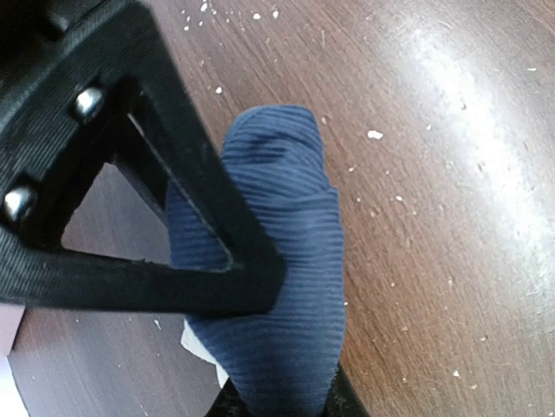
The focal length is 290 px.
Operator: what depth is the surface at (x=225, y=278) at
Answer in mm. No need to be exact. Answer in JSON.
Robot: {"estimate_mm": 67}
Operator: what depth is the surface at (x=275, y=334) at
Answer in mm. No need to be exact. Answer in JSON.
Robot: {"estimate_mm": 72}
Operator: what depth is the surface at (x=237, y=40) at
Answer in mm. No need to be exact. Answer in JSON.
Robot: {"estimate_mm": 120}
